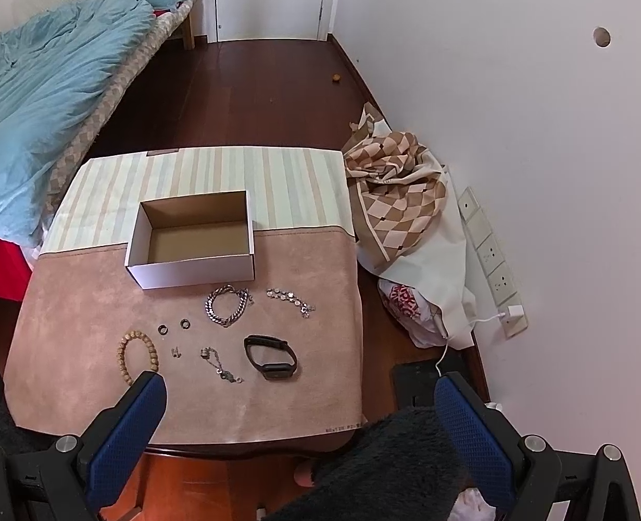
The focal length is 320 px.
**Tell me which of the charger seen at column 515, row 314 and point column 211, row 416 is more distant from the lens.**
The charger seen at column 515, row 314

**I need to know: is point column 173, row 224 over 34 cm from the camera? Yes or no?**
Yes

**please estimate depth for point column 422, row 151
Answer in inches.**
Approx. 42.0 in

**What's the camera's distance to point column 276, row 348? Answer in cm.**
Approx. 42.5 cm

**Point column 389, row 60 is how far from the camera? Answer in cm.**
Approx. 129.3 cm

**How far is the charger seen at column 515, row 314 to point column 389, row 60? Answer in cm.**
Approx. 125.2 cm

